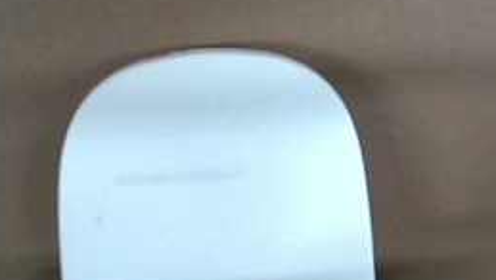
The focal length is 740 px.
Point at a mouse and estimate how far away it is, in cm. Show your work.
Position in the image: (219, 234)
Endpoints: (62, 274), (375, 268)
Apparent span = sqrt((375 - 62)^2 + (274 - 268)^2) = 313 px
Actual span: about 6.0 cm
Depth = focal length * actual span / apparent span = 740 * 6.0 / 313 = 14.2 cm
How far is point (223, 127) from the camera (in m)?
0.139
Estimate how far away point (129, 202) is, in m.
0.140
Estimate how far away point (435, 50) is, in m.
0.144
